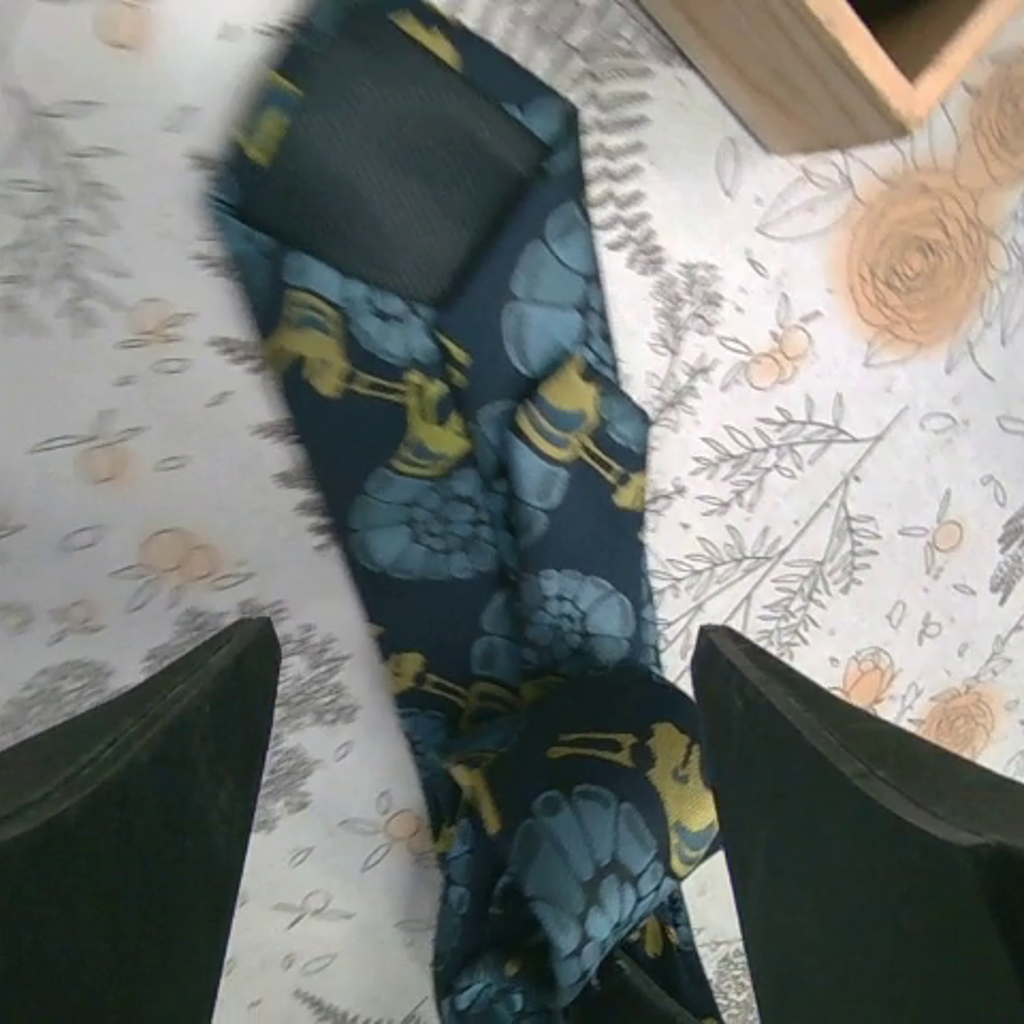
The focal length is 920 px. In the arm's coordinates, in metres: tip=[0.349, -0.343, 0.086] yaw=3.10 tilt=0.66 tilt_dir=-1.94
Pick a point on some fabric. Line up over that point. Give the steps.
Fabric: pixel (461, 410)
Going straight down, the gripper lands at: (419, 529)
Gap right in the picture ≈ 0.010 m
Gap up in the picture ≈ 0.027 m
Picture right, in the arm's axes = (cos(yaw), sin(yaw)) = (cos(3.10), sin(3.10)) = (-0.999, 0.042)
Picture up, in the arm's axes = (-sin(yaw), cos(yaw)) = (-0.042, -0.999)
Move = gap right × picture right + gap up × picture up = 0.010 × (-0.999, 0.042) + 0.027 × (-0.042, -0.999) = (-0.011, -0.027) m
Target = tip + move = (0.349, -0.343) + (-0.011, -0.027) = (0.338, -0.370) m
Length of the move = √((-0.011)² + (-0.027)²) = 0.029 m
Lined up before moving (within 0.02 m)? 0.029 ≥ 0.02, so no
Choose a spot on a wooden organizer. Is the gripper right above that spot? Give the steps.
Wooden organizer: pixel (833, 73)
Going straight down, the gripper lands at: (419, 529)
Gap right in the picture ≈ 0.070 m
Gap up in the picture ≈ 0.093 m
Picture right, in the arm's axes = (cos(yaw), sin(yaw)) = (cos(3.10), sin(3.10)) = (-0.999, 0.042)
Picture up, in the arm's axes = (-sin(yaw), cos(yaw)) = (-0.042, -0.999)
Move = gap right × picture right + gap up × picture up = 0.070 × (-0.999, 0.042) + 0.093 × (-0.042, -0.999) = (-0.074, -0.090) m
Target = tip + move = (0.349, -0.343) + (-0.074, -0.090) = (0.275, -0.433) m
Length of the move = √((-0.074)² + (-0.090)²) = 0.117 m
Lined up (within 0.02 m)? 0.117 ≥ 0.02, so no
